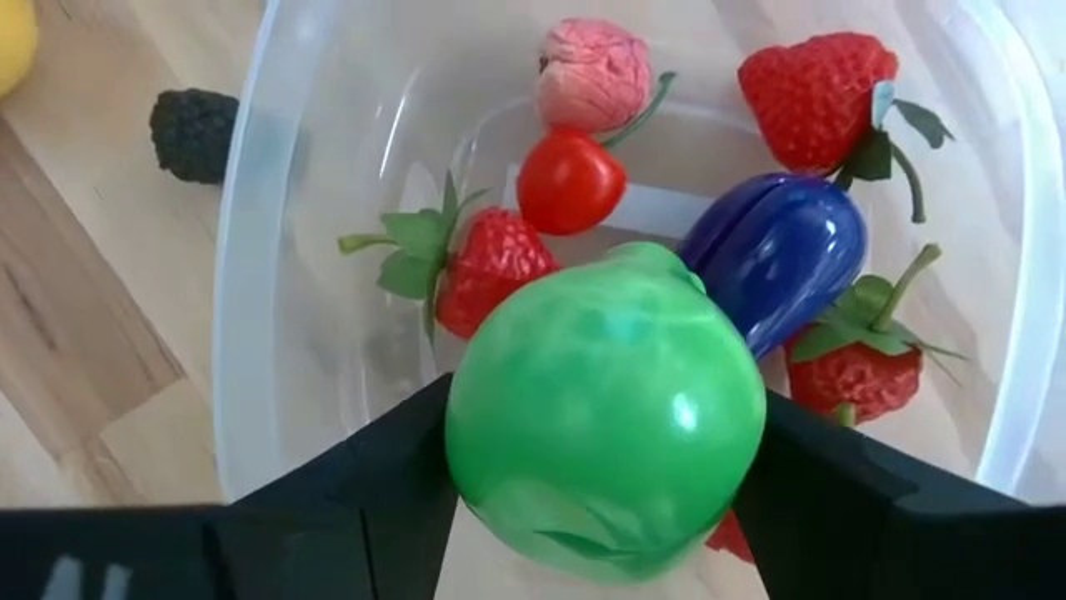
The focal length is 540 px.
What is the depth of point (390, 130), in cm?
14.6
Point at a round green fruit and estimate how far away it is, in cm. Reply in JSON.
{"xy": [602, 400], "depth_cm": 6.7}
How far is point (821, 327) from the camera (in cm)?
12.3
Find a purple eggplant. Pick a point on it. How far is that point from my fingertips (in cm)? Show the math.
Where the fingertips would meet: pixel (595, 396), depth ≈ 10.9 cm
Purple eggplant: pixel (780, 250), depth ≈ 11.2 cm
Forward = object depth − fingertip depth = 11.2 − 10.9 = 0.3 cm
Right of the fingertips ≈ 3.9 cm
Down from the fingertips ≈ -3.0 cm
Distance = √(forward² + right² + down²) = √(0.3² + 3.9² + (-3.0)²) = 4.9 cm
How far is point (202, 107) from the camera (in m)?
0.130
